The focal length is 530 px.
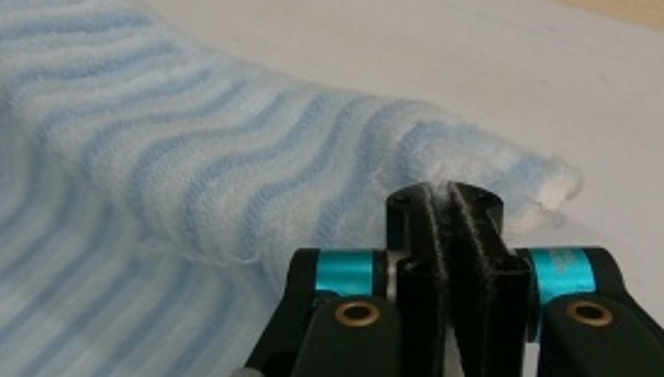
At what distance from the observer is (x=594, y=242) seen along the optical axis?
0.162 m

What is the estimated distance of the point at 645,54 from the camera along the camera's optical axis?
209 millimetres

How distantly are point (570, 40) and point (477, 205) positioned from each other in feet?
0.542

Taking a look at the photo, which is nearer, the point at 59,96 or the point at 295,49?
the point at 59,96

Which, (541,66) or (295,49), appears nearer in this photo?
(541,66)

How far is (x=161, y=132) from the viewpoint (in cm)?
18.3

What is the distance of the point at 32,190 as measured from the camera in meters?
0.202

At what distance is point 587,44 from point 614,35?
1.4 cm

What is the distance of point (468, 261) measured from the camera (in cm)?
8.2

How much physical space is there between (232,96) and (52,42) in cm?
6.6

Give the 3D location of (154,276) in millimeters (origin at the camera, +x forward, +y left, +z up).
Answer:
(177, 57, -29)

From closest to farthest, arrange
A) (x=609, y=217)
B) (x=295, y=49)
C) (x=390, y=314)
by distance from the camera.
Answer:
1. (x=390, y=314)
2. (x=609, y=217)
3. (x=295, y=49)

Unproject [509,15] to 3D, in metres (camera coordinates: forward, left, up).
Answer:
(0.236, -0.081, 0.079)

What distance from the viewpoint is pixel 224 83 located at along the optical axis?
0.190 metres

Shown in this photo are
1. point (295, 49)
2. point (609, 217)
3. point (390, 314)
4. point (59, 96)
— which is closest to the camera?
point (390, 314)

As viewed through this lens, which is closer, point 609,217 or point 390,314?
point 390,314

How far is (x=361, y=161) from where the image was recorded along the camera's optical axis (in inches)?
5.97

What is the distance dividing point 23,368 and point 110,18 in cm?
12.3

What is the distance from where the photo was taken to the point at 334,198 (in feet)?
0.490

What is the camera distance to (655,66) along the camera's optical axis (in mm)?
205

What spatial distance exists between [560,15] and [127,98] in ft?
0.603

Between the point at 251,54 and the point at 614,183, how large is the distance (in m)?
0.160

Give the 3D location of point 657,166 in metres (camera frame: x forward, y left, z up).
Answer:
(0.176, -0.115, 0.008)
